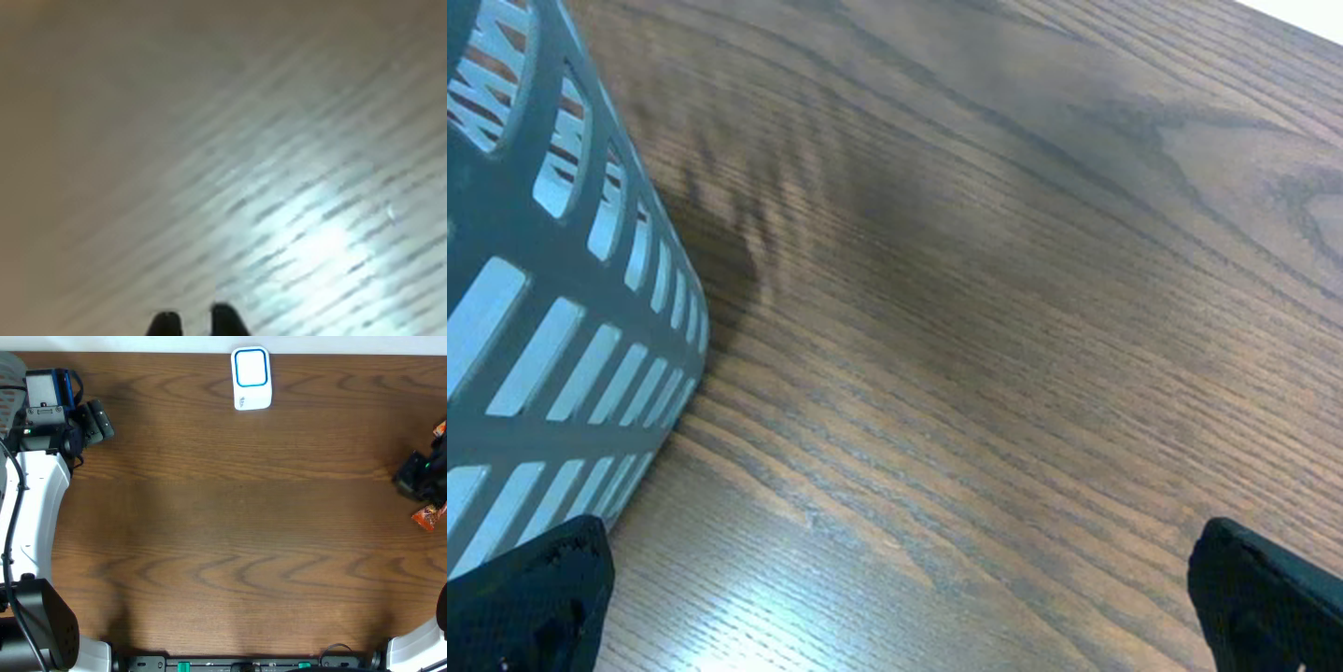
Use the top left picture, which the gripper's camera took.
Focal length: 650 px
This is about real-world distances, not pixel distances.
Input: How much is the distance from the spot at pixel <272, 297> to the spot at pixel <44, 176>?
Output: ~7.3 centimetres
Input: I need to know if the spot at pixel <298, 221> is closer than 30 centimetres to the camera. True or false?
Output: true
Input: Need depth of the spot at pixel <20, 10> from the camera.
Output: ~16.1 centimetres
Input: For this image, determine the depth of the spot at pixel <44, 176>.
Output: ~18.1 centimetres
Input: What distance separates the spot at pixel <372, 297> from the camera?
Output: ~18.4 centimetres
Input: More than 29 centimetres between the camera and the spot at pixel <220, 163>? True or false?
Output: false
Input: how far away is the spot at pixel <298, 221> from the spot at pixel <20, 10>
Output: ~9.1 centimetres
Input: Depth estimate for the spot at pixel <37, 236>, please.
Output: ~19.0 centimetres
